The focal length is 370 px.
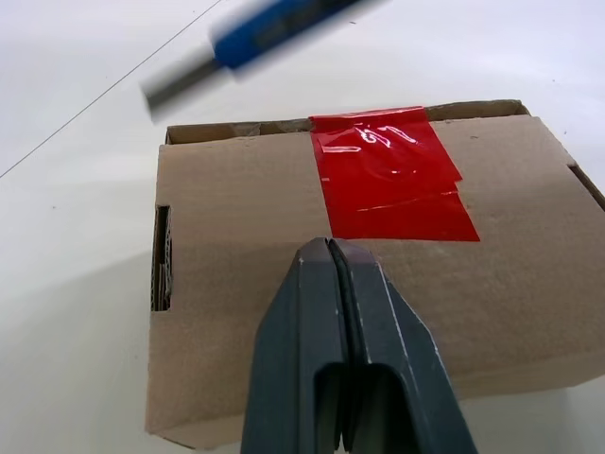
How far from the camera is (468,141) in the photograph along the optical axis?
13.4cm

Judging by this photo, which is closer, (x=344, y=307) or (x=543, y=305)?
(x=344, y=307)

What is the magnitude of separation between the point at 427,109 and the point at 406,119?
0.036 feet

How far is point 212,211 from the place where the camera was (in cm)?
11.3

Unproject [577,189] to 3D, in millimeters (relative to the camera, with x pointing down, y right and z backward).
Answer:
(-12, 90, -120)

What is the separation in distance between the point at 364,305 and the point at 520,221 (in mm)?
74

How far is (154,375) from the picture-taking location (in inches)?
3.31

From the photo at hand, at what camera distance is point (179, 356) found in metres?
0.087

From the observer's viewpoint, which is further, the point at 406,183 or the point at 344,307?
the point at 406,183

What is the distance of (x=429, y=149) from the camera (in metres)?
0.131

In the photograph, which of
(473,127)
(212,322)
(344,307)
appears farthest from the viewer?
(473,127)

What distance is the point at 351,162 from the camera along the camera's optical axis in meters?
0.127

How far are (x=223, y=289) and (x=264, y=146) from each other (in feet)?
0.185

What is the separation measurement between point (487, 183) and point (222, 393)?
101 millimetres

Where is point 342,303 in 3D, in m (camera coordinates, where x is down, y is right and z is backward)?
(0.014, 0.007, -0.068)

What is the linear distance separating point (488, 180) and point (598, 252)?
37 mm

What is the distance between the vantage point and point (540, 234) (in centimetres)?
10.9

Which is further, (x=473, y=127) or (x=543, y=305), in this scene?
(x=473, y=127)

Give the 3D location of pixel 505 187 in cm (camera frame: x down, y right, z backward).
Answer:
(-1.3, 6.6, -12.0)

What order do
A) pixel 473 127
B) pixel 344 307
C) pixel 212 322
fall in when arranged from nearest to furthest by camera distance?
pixel 344 307 → pixel 212 322 → pixel 473 127

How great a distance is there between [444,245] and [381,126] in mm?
54

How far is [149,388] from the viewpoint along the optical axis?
0.082 meters

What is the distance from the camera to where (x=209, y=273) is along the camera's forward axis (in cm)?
10.0
